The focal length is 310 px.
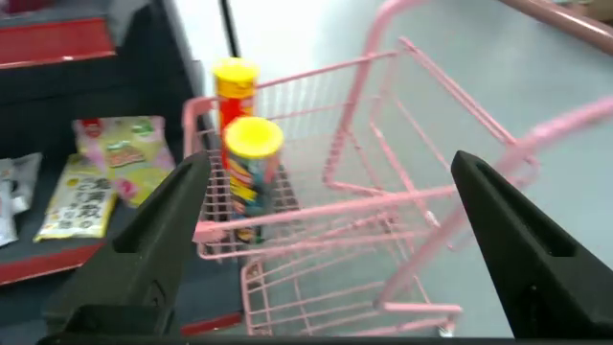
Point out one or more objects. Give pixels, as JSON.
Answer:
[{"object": "cart", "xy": [431, 207]}]

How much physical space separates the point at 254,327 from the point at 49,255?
1.757ft

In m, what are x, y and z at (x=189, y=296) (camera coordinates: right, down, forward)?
(-0.348, 0.374, 0.951)

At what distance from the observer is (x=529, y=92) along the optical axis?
195.5cm

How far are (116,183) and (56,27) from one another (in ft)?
1.164

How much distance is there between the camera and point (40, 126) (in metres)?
0.734

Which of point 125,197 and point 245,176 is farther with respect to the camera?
point 125,197

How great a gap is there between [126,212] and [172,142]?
22.3 cm

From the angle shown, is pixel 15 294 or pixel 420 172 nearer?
pixel 15 294

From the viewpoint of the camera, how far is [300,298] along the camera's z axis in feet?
3.344

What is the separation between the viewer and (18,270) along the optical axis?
0.629 m

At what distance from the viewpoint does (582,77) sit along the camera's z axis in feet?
6.769

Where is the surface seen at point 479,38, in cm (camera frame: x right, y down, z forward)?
(134.9, -103.4, 241.1)

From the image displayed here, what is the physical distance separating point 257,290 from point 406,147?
3.264 feet

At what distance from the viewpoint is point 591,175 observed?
1.454 m

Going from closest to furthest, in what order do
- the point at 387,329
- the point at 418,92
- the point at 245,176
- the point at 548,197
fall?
the point at 245,176
the point at 387,329
the point at 548,197
the point at 418,92

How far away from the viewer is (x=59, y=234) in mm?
630

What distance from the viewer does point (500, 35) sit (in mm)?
2431
